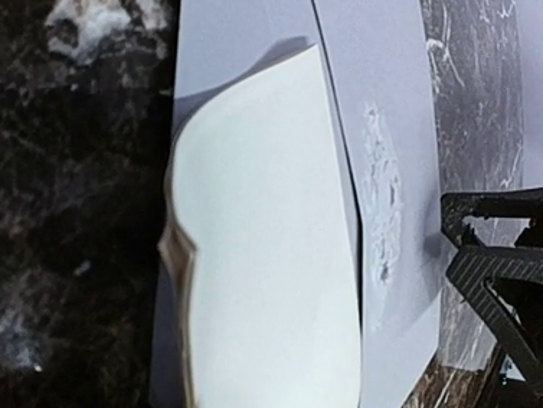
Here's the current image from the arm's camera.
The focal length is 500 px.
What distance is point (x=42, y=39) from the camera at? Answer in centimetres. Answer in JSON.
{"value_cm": 6.5}
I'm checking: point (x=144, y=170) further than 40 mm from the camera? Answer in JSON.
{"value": true}
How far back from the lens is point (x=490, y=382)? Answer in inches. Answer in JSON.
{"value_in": 20.1}
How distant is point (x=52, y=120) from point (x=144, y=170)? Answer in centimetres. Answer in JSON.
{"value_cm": 2.0}
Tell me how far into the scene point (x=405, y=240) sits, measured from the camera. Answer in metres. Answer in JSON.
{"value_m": 0.197}
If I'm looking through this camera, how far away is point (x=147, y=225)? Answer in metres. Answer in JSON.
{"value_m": 0.086}
